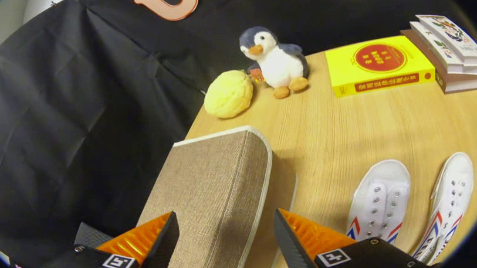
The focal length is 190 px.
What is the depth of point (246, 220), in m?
0.20
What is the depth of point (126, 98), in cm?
99.1
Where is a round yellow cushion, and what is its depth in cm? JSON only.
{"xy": [228, 93], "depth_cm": 54.3}
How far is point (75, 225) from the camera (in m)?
0.75
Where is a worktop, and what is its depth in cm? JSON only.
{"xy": [340, 128], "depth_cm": 33.5}
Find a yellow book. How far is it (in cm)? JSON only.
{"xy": [378, 65], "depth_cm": 29.6}
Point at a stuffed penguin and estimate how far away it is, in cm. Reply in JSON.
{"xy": [278, 61], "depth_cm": 45.1}
